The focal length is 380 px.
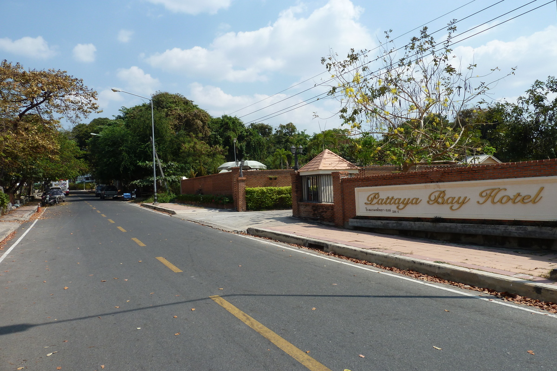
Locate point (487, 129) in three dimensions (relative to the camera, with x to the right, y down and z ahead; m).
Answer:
(19.14, -5.17, 35.31)

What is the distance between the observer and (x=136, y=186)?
45.7m

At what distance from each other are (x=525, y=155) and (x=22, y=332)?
1048 inches

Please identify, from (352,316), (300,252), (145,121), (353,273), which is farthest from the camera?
(145,121)

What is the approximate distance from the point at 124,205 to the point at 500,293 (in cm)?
3230

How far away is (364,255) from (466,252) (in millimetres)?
2298

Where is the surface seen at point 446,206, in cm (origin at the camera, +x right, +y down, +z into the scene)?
(458, 56, 1052)

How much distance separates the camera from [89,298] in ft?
19.7

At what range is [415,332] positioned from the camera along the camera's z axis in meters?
4.42

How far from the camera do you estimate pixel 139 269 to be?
7.88m

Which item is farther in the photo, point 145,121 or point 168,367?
point 145,121

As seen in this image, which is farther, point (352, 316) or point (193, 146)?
point (193, 146)

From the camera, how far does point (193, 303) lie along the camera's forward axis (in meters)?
5.56

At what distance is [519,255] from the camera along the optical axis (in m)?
8.12

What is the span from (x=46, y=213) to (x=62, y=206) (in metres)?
7.21

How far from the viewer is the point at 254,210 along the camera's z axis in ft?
73.3

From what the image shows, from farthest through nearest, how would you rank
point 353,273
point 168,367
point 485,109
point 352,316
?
point 485,109 > point 353,273 > point 352,316 > point 168,367

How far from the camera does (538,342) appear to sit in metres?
4.11

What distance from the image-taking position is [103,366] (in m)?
3.74

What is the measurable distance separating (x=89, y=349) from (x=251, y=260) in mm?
4731

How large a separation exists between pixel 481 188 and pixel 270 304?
6.86 meters

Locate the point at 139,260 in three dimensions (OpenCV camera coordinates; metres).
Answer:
(-3.19, 1.72, 8.84)

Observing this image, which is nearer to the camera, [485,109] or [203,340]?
[203,340]
